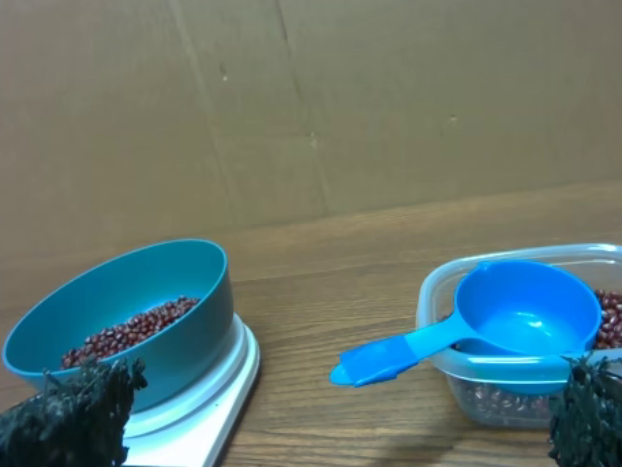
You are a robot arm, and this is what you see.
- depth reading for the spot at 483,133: 55.1 centimeters.
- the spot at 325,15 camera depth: 53.8 centimeters.
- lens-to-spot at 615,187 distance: 51.3 centimeters.
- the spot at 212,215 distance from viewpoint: 70.9 centimeters.
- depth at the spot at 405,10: 51.1 centimeters.
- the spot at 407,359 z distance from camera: 24.6 centimeters.
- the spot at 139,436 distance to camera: 32.6 centimeters.
